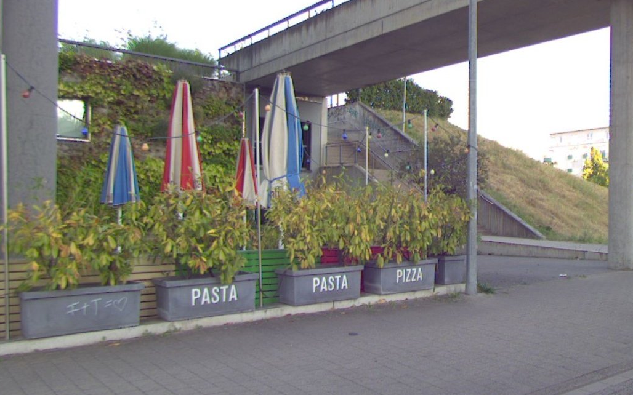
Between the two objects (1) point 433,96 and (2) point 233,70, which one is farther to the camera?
(1) point 433,96

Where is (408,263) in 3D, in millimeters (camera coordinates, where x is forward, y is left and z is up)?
(8211, -1252, -863)

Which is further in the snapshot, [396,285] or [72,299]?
[396,285]

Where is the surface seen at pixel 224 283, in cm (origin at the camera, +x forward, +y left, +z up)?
(688, 97, -91)

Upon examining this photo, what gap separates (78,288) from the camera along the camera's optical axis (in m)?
6.13

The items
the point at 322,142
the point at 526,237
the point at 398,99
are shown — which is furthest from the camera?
the point at 398,99

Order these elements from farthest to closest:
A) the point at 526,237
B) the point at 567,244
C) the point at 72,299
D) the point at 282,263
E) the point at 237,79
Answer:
the point at 237,79
the point at 526,237
the point at 567,244
the point at 282,263
the point at 72,299

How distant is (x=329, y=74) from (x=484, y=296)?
44.9ft

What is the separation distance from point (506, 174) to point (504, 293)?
57.2 ft

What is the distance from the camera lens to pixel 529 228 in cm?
1938

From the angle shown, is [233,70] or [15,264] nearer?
[15,264]

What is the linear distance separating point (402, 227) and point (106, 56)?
18.4 m

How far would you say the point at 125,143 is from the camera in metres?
16.7

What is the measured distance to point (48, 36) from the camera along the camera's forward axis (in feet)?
26.7

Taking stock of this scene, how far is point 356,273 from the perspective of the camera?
7803mm

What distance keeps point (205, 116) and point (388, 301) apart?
14946 mm

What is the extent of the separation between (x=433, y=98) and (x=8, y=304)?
26254mm

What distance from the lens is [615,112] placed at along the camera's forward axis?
38.3 feet

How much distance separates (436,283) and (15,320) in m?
5.10

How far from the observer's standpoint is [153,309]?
23.1 ft

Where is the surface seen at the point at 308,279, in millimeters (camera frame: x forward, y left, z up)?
(7444, 73, -943)

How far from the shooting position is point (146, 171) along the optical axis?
20337 mm

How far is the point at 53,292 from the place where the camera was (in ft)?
19.8
